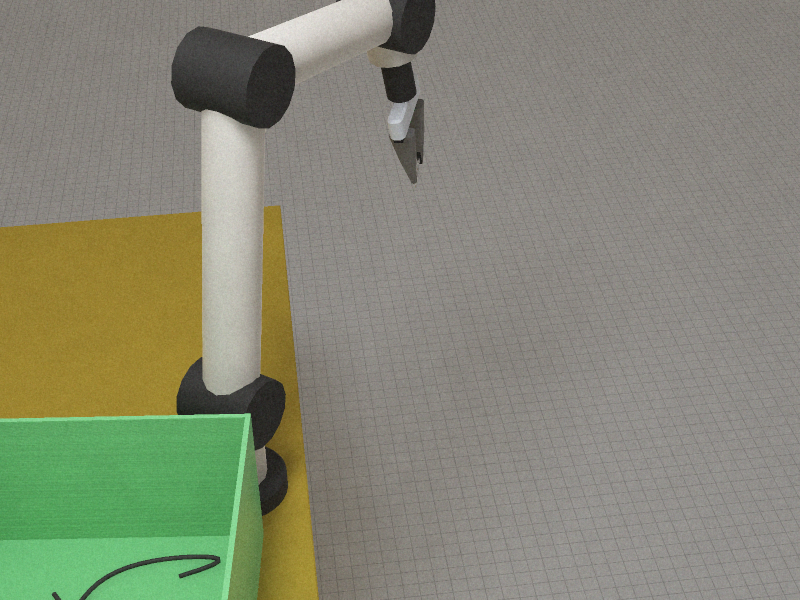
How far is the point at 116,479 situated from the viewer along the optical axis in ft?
5.707

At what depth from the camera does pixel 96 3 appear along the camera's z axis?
5292 mm

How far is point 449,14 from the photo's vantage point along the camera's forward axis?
514.6 centimetres

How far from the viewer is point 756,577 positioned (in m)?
2.730

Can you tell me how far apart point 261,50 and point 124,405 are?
0.752m

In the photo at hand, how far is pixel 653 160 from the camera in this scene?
4173 millimetres

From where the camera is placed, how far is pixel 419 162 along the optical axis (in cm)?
209.3

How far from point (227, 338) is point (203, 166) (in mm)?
234

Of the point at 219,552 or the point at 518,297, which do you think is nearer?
the point at 219,552

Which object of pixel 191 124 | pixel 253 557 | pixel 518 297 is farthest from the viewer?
pixel 191 124

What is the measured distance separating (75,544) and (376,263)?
6.586 ft

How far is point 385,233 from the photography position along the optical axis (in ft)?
12.611

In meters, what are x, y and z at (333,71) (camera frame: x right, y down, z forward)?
(-0.244, -0.839, 4.742)

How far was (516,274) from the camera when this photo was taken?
3.659 meters

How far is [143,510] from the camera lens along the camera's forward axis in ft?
5.820

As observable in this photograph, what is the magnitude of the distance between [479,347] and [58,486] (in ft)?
5.835

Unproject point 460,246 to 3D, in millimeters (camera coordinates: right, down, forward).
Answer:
(177, -157, 3780)

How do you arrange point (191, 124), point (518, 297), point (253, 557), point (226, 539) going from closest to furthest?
point (253, 557), point (226, 539), point (518, 297), point (191, 124)

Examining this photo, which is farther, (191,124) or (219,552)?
(191,124)

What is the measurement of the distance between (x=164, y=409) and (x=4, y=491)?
0.339 m

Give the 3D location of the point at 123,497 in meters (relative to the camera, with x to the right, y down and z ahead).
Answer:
(-0.377, 0.269, 1.759)

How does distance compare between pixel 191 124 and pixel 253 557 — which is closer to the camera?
pixel 253 557

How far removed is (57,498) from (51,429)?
0.410 ft
